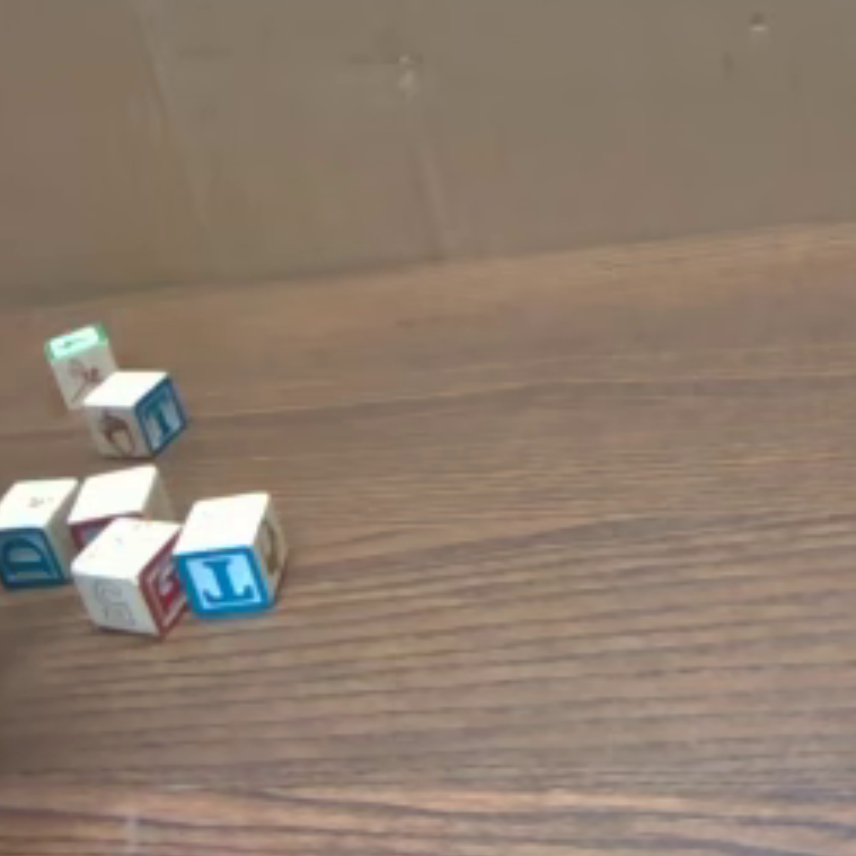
[INFO] camera depth of the blue-lettered cube (cm): 38.5
[INFO] the blue-lettered cube aperture needed (cm): 3.7
